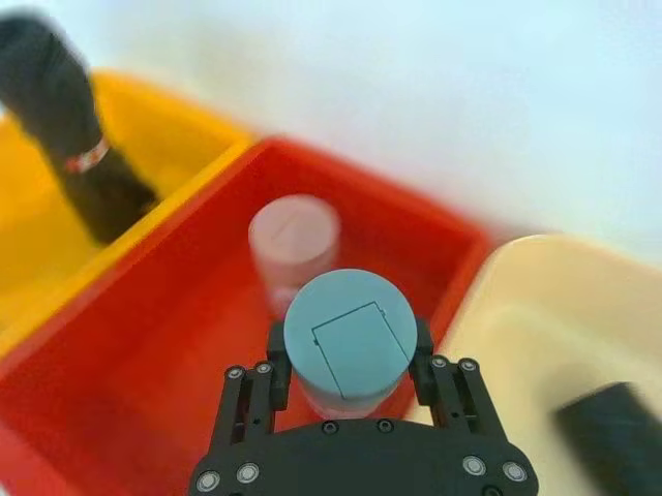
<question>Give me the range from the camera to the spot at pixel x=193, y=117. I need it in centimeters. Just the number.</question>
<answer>31.6</answer>
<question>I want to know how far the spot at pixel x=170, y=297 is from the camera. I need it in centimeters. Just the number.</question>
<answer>27.4</answer>
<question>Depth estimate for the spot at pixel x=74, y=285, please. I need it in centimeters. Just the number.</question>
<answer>22.1</answer>
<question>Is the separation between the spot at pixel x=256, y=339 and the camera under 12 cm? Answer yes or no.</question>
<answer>No.</answer>
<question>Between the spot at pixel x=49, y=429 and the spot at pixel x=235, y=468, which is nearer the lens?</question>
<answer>spot at pixel x=235, y=468</answer>
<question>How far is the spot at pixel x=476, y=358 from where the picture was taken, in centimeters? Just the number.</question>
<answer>27.3</answer>
